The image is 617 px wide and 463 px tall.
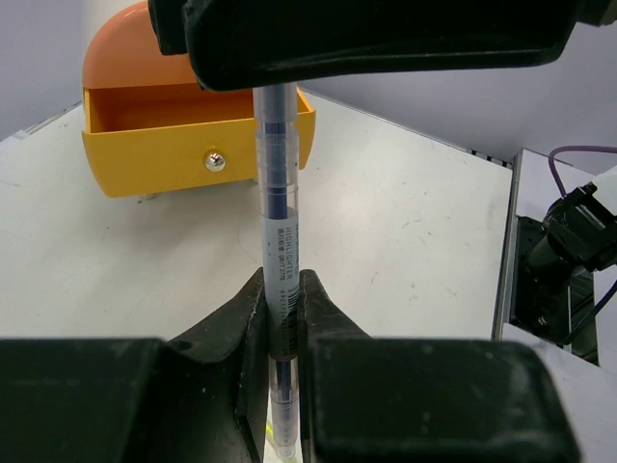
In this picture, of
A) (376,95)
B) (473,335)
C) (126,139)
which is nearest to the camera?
(126,139)

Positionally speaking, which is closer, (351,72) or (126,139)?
(351,72)

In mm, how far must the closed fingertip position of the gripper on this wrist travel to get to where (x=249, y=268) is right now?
325

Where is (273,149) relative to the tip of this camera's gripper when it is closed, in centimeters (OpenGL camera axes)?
(-0.1, 3.6, 6.2)

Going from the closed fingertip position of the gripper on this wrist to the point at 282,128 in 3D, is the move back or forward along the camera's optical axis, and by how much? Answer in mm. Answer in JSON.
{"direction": "back", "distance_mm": 64}

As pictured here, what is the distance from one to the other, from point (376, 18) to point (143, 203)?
49.5 cm

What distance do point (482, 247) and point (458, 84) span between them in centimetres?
31.3

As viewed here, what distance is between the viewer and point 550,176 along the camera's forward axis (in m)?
0.670

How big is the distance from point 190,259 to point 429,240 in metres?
0.328

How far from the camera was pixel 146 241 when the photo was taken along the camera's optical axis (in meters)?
0.471

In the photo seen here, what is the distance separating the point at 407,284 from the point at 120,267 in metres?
0.353

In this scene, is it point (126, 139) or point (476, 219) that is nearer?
point (126, 139)

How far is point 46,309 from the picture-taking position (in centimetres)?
40.1

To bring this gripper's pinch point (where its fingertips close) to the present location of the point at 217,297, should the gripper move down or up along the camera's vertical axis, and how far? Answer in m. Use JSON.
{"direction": "down", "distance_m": 0.055}

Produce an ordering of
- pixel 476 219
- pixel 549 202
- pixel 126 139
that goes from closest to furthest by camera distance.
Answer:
pixel 126 139 → pixel 476 219 → pixel 549 202

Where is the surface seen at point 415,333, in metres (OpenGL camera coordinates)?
(0.134, -0.115, -0.444)

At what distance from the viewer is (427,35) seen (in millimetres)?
72

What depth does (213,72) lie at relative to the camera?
6.6 cm

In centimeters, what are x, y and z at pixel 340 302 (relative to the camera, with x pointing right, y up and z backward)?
(4.8, -8.1, -45.7)

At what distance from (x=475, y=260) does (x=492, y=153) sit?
310 mm

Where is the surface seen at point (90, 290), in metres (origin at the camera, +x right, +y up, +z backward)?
(-0.236, -0.062, -0.420)

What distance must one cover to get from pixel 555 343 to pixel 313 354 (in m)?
0.543

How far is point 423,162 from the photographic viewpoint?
2.132 ft

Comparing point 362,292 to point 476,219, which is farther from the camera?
point 476,219

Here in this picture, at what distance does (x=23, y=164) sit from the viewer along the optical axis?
521 millimetres

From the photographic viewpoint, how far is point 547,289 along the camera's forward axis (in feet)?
1.649

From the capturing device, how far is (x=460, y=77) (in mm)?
662
